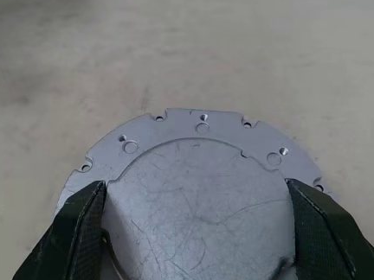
Report the depth value at the lid at pixel (199, 220). Give it in centimetres.
9.7 cm.

Give me the depth of pixel (340, 208). Give it in centimetres.
8.9 cm.

How far from the lid at pixel (199, 220) is pixel (61, 224)? Give it in centimetres.
3.8 cm.

How far away does pixel (360, 275) sit from the point where this was shot? Give it in centimetres.
6.9 cm.

Pixel (94, 122) — depth? Give it in centimetres.
17.9 cm.

how much behind pixel (61, 224) is pixel (284, 64)
Give it in centimetres.
11.7 cm.

Range to pixel (328, 231)? Give it in centimetres.
8.0 cm.

